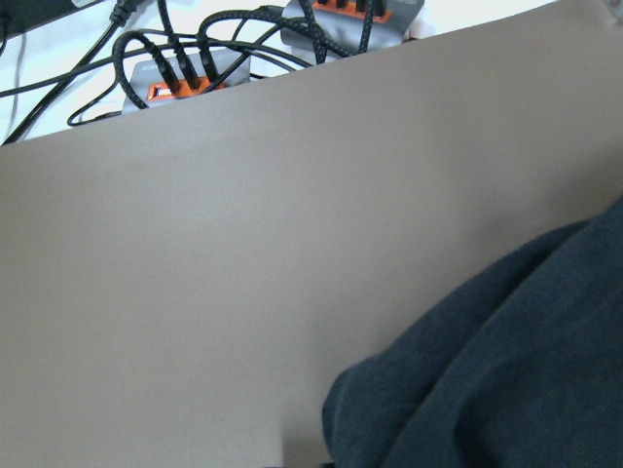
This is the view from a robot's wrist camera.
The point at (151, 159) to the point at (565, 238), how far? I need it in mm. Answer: Around 209 mm
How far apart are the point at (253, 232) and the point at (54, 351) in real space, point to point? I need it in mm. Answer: Around 115 mm
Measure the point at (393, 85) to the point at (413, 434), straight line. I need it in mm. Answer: Around 171 mm
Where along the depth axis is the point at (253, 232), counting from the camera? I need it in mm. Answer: Around 228 mm
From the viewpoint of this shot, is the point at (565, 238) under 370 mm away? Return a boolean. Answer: True
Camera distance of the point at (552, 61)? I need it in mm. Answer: Around 231 mm
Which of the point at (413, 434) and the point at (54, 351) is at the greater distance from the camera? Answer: The point at (54, 351)
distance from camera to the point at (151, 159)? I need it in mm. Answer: Around 253 mm
